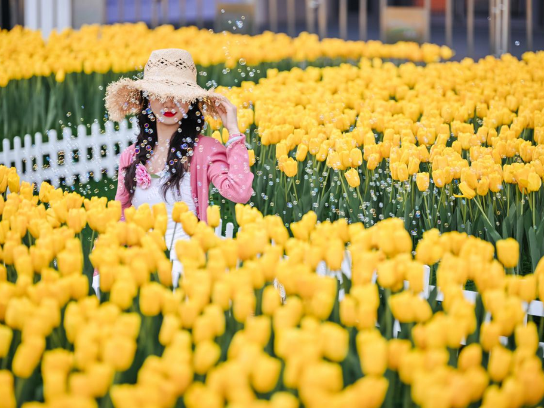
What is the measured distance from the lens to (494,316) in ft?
7.40

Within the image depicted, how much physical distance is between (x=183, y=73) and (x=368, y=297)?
82.3 inches

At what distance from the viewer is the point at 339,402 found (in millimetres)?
1743

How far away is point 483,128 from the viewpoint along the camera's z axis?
5112 millimetres

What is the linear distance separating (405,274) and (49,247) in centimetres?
122

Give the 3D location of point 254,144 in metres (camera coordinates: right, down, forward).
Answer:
(-0.12, -0.40, 5.39)

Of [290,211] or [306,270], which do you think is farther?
[290,211]

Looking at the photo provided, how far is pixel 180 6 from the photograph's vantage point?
18.5 meters

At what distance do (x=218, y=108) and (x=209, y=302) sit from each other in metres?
1.73

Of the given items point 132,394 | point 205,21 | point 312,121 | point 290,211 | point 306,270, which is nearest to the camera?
point 132,394

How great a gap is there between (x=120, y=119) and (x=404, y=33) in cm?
851

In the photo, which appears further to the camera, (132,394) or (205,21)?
(205,21)

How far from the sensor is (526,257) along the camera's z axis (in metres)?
4.21

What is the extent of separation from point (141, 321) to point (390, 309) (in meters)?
0.75

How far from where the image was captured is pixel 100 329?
2066mm

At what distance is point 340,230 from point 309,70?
5.62 m

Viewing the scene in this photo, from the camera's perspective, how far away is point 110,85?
13.5 ft

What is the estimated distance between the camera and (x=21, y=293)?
94.3 inches

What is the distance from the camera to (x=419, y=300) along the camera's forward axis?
2168 mm

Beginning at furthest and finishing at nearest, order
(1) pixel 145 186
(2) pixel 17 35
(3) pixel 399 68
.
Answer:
(2) pixel 17 35 → (3) pixel 399 68 → (1) pixel 145 186

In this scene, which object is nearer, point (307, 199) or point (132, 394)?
point (132, 394)

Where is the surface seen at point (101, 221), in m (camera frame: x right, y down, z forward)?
(-0.64, 0.07, 2.99)

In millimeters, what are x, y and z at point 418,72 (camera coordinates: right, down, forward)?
(1504, -1345, 8140)
